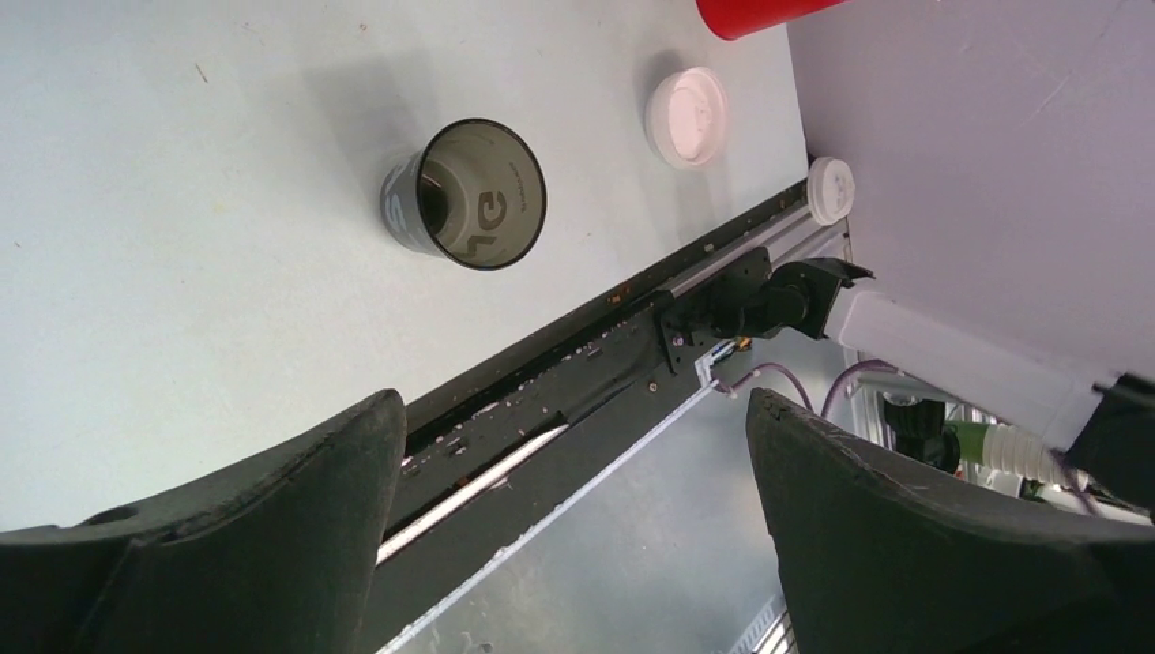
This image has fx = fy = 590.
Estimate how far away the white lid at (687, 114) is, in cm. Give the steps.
Actual size ≈ 9.0 cm
Endpoints: (687, 70), (687, 169)
Size in pixels = 169 − 70 = 99 px
Distance = focal length × actual size ÷ size in pixels = 590 × 9.0 ÷ 99 = 53.6 cm
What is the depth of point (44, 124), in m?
0.289
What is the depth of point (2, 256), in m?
0.283
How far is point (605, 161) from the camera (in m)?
0.529
